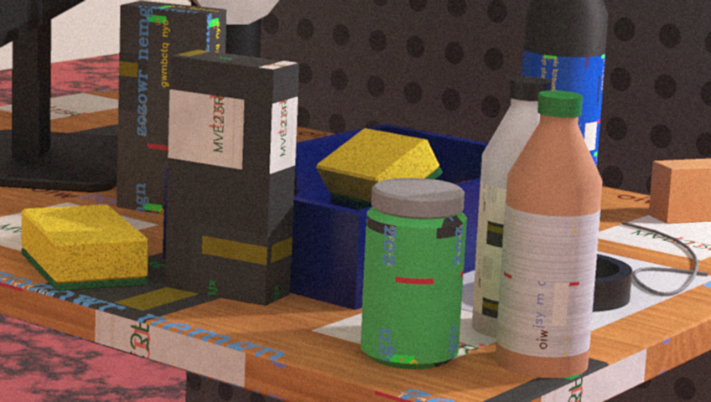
The camera's distance to the box at <230, 176> comes out to 1.44 metres.
The surface at <695, 66> is more remote from the camera than the surface at <606, 270> by 0.48 metres.
From the lens, the jar at <413, 273> is about 1.30 metres away.
